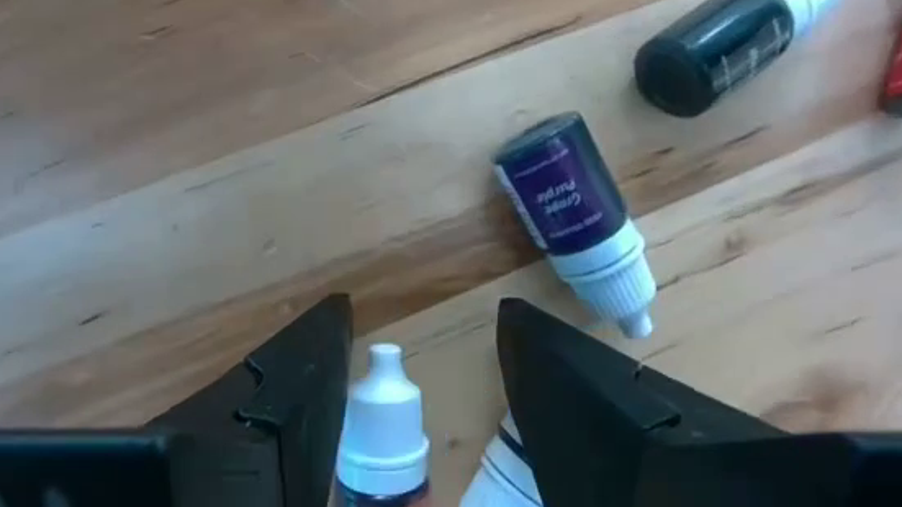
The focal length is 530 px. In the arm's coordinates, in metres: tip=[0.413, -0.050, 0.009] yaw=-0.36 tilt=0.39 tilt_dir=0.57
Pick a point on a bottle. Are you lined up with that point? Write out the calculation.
Bottle: at (383, 422)
Where the gripper would land: (433, 324)
Gap right in the image ≈ -0.013 m
Gap up in the image ≈ -0.017 m
Image right, in the arm's axes = (cos(yaw), sin(yaw)) = (cos(-0.36), sin(-0.36)) = (0.936, -0.352)
Image up, in the arm's axes = (-sin(yaw), cos(yaw)) = (0.352, 0.936)
Move = gap right × image right + gap up × image up = -0.013 × (0.936, -0.352) + (-0.017) × (0.352, 0.936) = (-0.018, -0.011) m
New position = tip + move = (0.413, -0.050) + (-0.018, -0.011) = (0.395, -0.061) m
Length of the move = √((-0.018)² + (-0.011)²) = 0.021 m
Lined up (within 0.02 m)? 0.021 ≥ 0.02, so no
